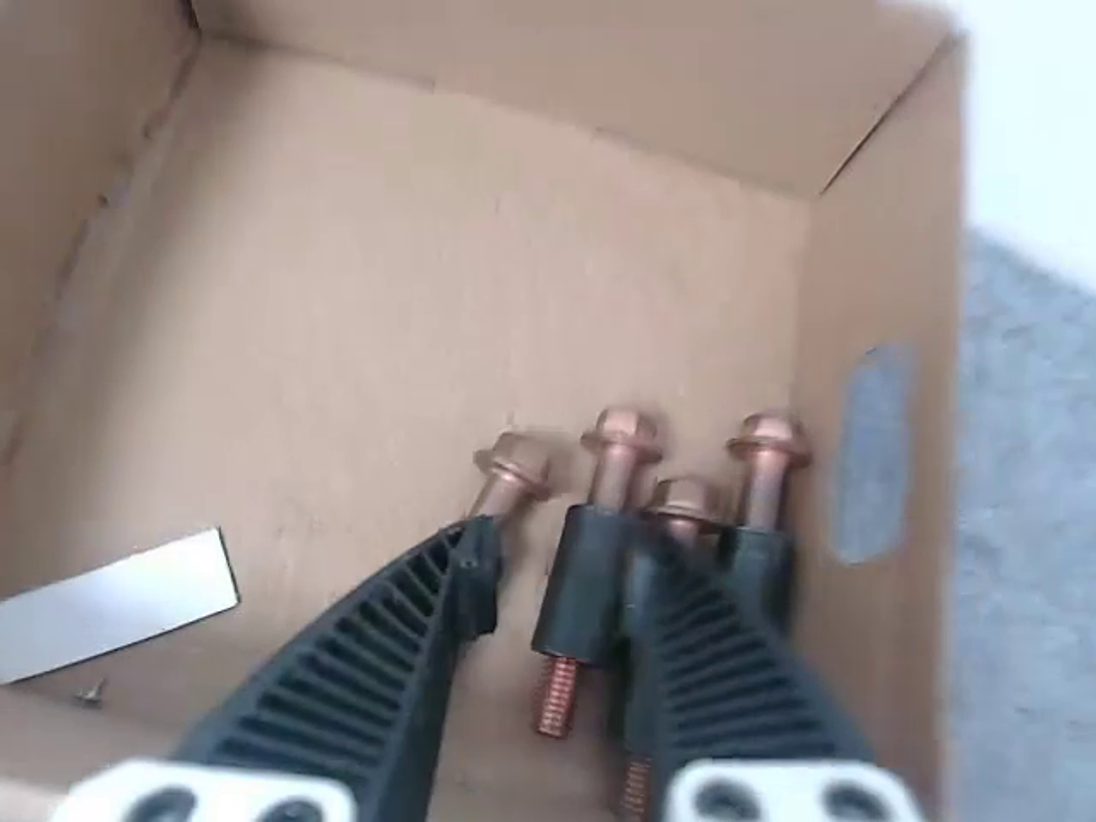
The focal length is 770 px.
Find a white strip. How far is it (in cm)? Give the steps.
Pixel: (113, 603)
Endpoints: (97, 568), (124, 647)
Apparent size = √((124 − 97)² + (647 − 568)²) = 83 px
True size ≈ 1.8 cm
Distance from the camera = focal length × true size / apparent size = 770 × 1.8 / 83 = 16.7 cm
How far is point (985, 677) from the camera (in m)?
0.201
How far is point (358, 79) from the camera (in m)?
0.211
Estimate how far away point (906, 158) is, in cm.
18.2
